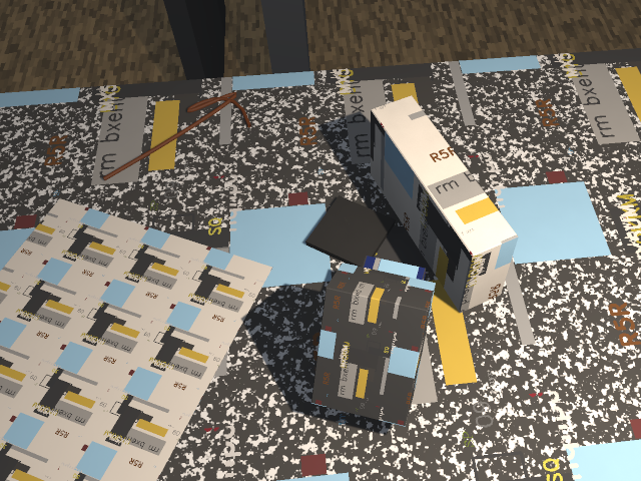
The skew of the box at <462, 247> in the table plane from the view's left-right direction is 66°.
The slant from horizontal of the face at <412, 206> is 90°.
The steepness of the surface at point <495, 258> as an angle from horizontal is 90°.
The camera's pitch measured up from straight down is 35°.
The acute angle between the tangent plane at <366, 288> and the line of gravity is 56°.
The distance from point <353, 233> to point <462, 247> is 12.5 centimeters.
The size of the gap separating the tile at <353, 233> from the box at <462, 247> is 0.5 centimeters.
